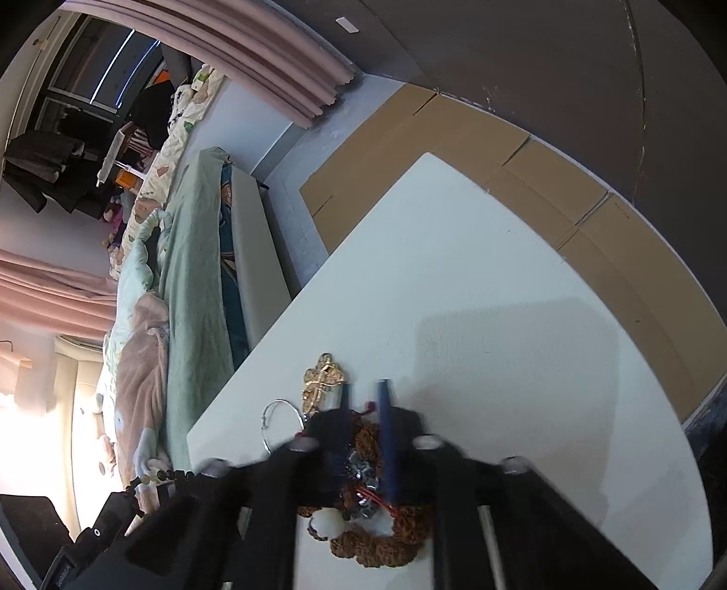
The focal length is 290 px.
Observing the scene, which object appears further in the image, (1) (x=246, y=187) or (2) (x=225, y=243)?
(1) (x=246, y=187)

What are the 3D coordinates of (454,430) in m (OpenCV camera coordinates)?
(0.042, 0.062, 0.118)

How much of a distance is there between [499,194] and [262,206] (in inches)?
38.49

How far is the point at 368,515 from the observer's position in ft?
0.398

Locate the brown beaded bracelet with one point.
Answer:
(381, 542)

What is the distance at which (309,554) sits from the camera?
0.143 m

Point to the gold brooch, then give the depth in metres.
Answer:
[322, 379], 0.175 metres

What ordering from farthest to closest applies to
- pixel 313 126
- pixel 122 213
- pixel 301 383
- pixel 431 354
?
pixel 122 213 > pixel 313 126 > pixel 301 383 > pixel 431 354

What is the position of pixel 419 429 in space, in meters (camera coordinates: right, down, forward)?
(0.019, 0.045, 0.088)

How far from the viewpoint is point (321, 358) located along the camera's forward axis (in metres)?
0.183

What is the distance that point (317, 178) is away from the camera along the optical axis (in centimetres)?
115.9

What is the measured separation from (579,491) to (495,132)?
2.757 ft

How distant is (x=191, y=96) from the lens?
107.6 cm

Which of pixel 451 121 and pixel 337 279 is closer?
pixel 337 279

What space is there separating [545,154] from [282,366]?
2.387 ft

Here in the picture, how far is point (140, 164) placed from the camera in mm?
1553

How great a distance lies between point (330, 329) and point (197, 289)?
51.6cm

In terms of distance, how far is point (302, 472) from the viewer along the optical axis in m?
0.069

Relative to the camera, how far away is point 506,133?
2.067 feet

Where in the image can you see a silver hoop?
(280, 424)
